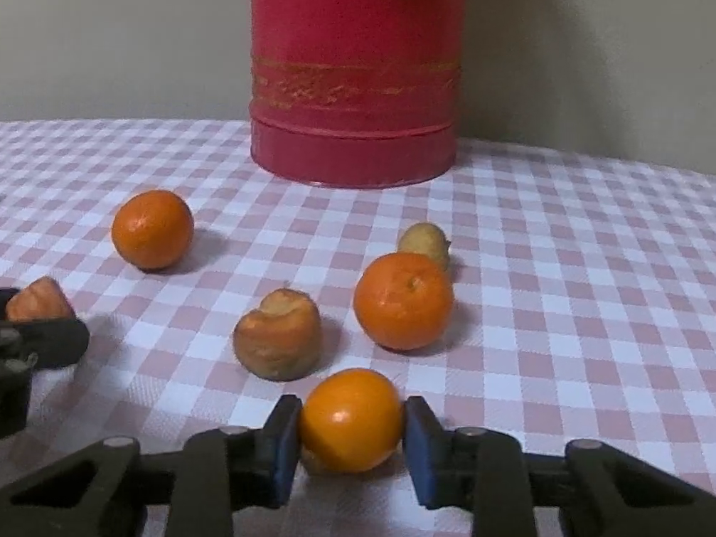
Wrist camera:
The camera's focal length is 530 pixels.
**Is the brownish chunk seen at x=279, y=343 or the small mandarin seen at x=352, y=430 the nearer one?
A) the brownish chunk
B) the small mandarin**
B)

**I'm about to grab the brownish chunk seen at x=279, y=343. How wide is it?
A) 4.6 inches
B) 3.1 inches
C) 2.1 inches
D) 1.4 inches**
D)

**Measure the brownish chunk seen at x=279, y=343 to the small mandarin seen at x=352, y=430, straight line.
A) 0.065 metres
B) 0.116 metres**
A)

